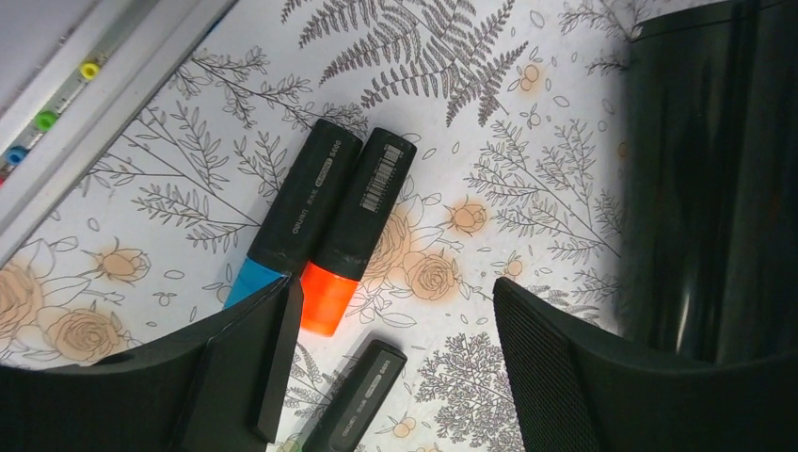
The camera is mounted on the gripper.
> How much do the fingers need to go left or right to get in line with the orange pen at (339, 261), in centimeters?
left: 2.7 cm
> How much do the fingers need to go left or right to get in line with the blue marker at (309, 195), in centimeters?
left: 4.0 cm
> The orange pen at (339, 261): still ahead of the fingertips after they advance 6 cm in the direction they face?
no
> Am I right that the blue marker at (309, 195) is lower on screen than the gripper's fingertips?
no
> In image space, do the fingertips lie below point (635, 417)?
no
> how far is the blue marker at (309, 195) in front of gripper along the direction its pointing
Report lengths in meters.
around 0.050 m
